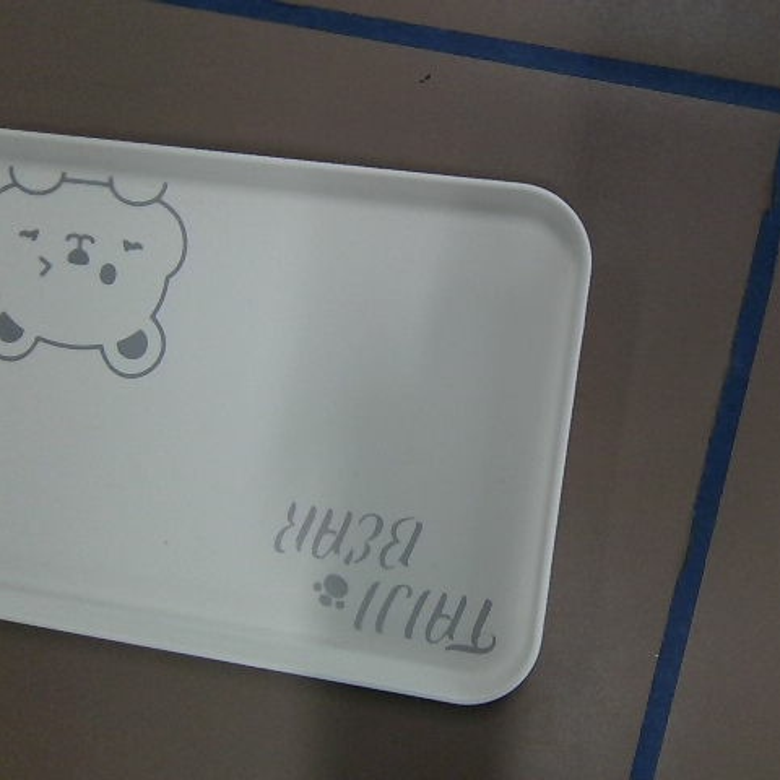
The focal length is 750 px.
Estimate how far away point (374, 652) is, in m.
0.334
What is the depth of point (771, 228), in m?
0.315
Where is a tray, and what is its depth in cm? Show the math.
Pixel: (273, 385)
Edge pixels: (232, 661), (285, 160)
Span in the image = sqrt((285 - 232)^2 + (661 - 160)^2) = 504 px
Physical span: about 22.4 cm
Depth = focal length * physical span / span in the image = 750 * 22.4 / 504 = 33.3 cm
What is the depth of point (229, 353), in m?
0.340
